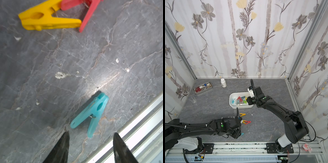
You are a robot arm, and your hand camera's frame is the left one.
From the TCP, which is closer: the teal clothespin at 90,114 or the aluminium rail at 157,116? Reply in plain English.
Of the teal clothespin at 90,114 and the aluminium rail at 157,116, the fingers are closer to the teal clothespin.

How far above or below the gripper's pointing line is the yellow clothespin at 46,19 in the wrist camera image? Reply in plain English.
The vertical component of the yellow clothespin at 46,19's offset from the gripper axis, in the wrist image, is 9.8 centimeters up.

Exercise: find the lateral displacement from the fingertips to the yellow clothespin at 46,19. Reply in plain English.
The TCP must translate sideways to align with the yellow clothespin at 46,19, by 4.0 centimeters to the left.

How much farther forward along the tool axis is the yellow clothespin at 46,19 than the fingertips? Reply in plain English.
Along the tool axis, the yellow clothespin at 46,19 sits beyond the tool tip by 3.9 centimeters.

